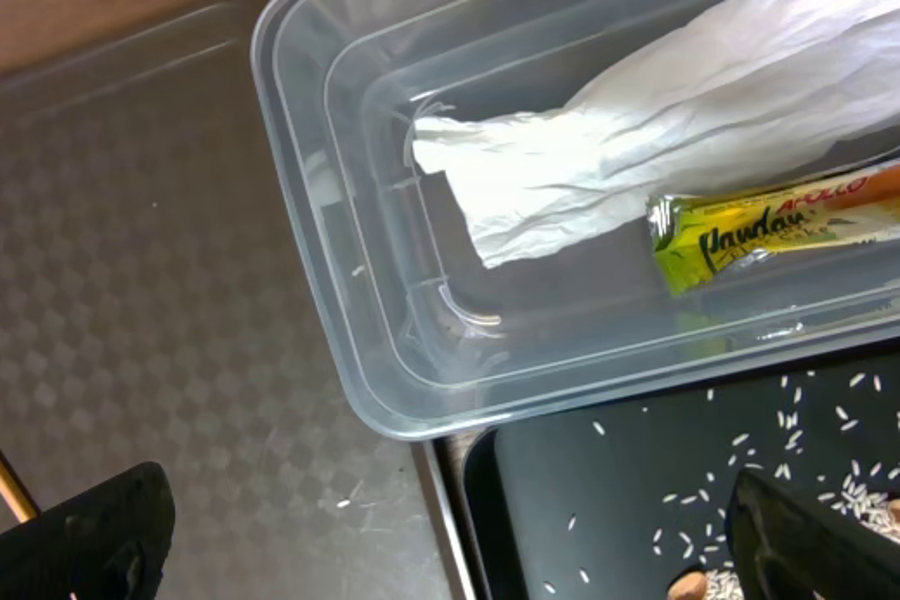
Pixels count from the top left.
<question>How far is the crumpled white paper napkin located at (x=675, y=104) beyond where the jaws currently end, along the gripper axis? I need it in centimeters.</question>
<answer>15.8 cm in the pointing direction.</answer>
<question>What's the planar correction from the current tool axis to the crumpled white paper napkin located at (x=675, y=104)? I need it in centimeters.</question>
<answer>Move the gripper 8.9 cm to the right and 5.3 cm up.</answer>
